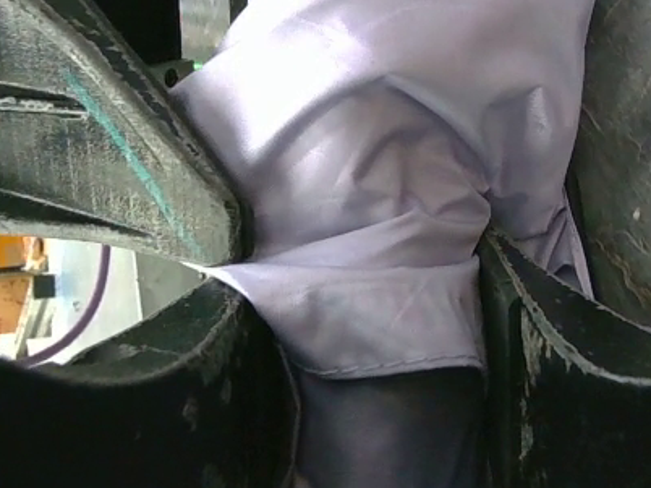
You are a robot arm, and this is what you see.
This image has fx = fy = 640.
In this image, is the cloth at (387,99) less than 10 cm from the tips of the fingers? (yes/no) yes
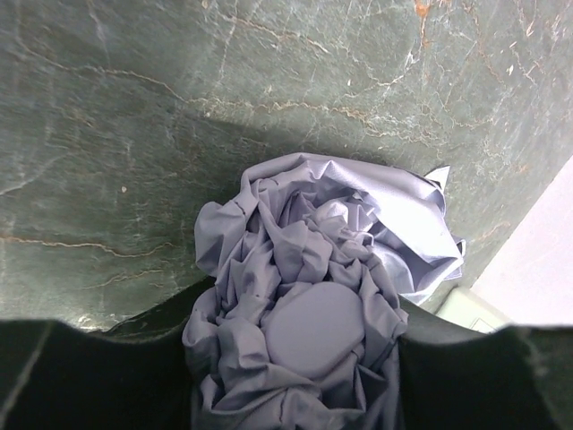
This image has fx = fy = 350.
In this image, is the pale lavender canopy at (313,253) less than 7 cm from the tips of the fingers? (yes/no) yes
